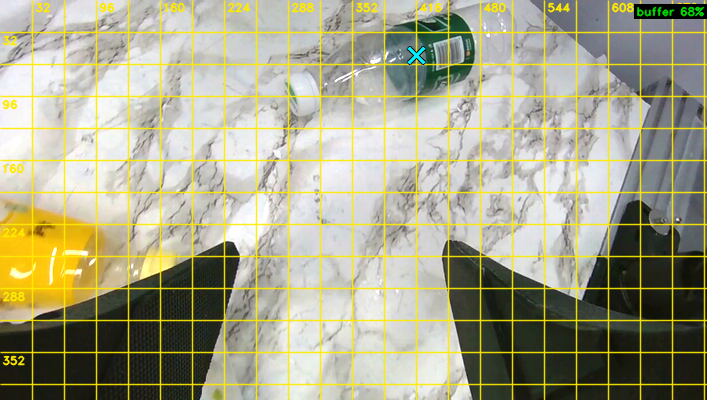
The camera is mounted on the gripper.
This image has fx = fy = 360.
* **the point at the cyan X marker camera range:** 0.29 meters.
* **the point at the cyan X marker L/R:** Right.
